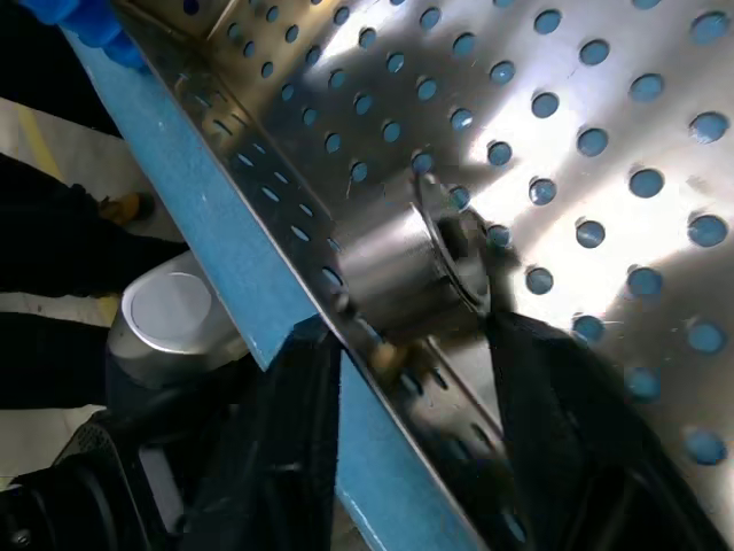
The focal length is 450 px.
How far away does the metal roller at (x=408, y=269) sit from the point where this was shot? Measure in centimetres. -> 8.6 cm
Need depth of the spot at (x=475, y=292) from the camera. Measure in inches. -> 3.6 in
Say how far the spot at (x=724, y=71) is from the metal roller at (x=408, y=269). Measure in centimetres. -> 8.0 cm
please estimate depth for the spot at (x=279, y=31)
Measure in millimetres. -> 165 mm
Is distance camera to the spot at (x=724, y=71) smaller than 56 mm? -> no
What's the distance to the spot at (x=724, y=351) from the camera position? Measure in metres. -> 0.091 m
